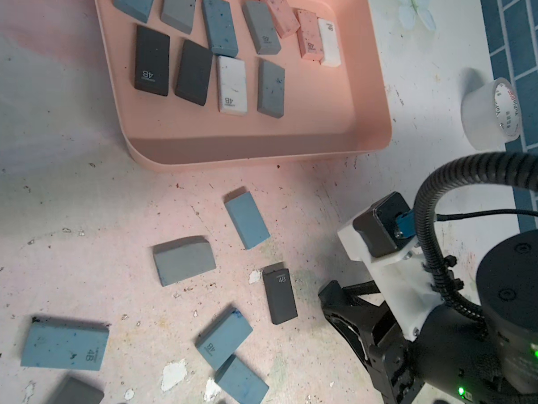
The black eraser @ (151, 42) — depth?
238 millimetres
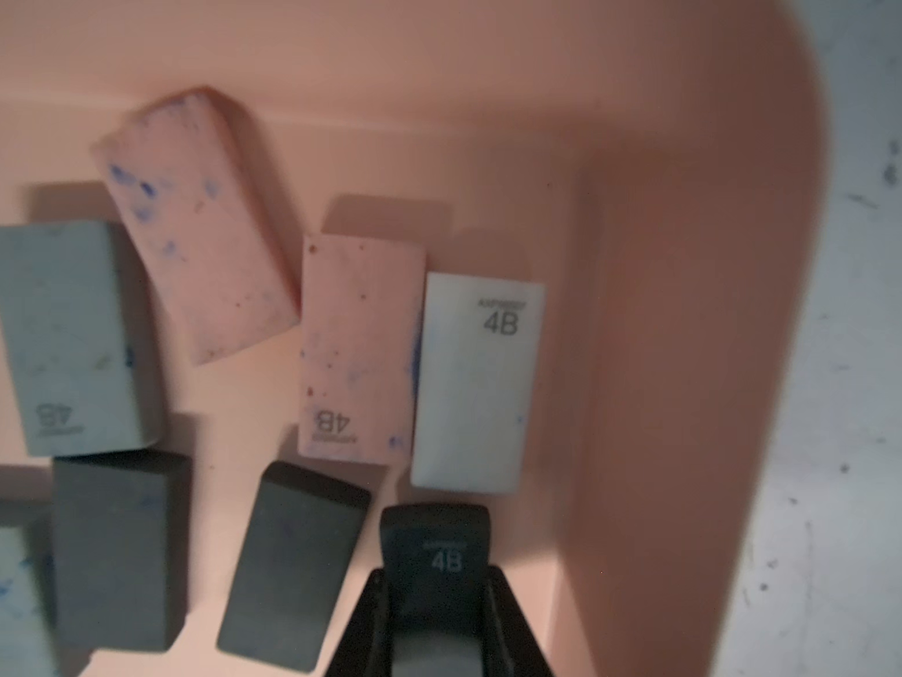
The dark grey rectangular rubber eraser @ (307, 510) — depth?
85 millimetres
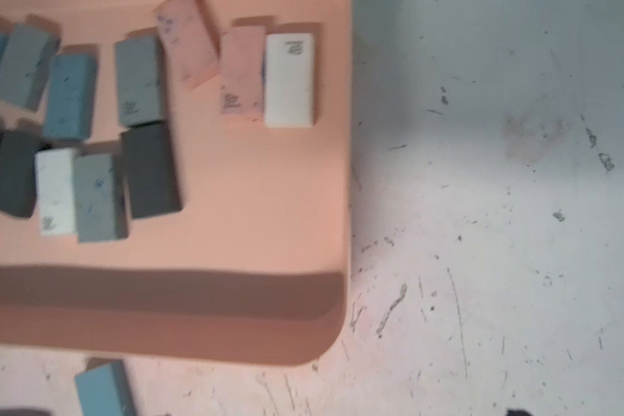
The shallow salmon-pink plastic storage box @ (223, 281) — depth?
218 millimetres
